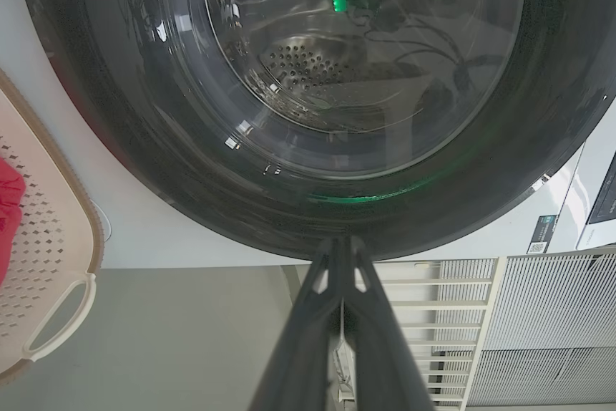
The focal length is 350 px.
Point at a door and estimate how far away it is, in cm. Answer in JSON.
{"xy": [119, 119], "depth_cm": 32.7}
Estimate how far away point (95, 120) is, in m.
0.329
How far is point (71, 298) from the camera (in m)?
0.417
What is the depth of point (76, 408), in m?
0.556
